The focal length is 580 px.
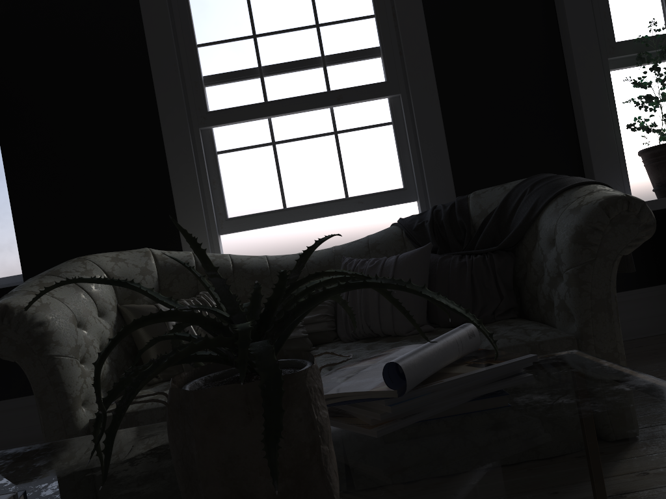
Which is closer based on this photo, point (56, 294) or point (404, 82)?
point (56, 294)

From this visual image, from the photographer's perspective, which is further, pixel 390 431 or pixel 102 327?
pixel 102 327

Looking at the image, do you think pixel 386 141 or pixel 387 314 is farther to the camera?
pixel 386 141

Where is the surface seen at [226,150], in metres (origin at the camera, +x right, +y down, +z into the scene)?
(-0.73, -0.75, 3.91)

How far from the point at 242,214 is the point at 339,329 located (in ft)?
4.18

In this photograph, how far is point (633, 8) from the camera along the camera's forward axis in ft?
12.8

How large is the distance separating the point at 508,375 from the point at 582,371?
0.75 ft

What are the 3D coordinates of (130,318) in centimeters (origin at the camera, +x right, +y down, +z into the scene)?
(-101, 29, 287)

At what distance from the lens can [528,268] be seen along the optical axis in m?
2.79

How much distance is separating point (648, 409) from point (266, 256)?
2.69m

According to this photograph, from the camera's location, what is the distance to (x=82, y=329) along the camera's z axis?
256 centimetres

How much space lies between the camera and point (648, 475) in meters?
0.67

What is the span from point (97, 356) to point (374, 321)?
1.30 metres

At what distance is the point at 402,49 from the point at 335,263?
1577 mm

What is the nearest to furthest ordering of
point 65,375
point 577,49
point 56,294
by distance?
point 65,375, point 56,294, point 577,49

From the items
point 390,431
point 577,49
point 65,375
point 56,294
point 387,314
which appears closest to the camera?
point 390,431

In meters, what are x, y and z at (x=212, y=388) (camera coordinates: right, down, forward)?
(-0.13, 0.14, 0.63)

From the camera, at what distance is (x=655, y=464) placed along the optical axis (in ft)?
2.27

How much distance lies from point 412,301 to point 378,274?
22 centimetres

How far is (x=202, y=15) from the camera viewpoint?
386 centimetres

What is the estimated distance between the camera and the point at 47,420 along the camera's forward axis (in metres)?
2.27

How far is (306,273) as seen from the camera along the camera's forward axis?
3281 millimetres

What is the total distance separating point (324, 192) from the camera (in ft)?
12.9
